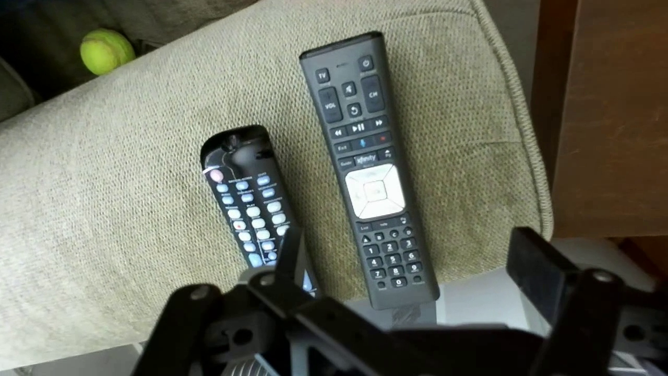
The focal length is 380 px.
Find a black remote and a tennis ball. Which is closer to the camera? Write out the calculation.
Black remote: at (346, 72), depth ≈ 22.4 cm
Tennis ball: at (107, 51), depth ≈ 49.4 cm
Comparison: 22.4 < 49.4
Closer to the camera: black remote
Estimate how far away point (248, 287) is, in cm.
11.2
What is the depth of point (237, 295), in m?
0.116
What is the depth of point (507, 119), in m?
0.258
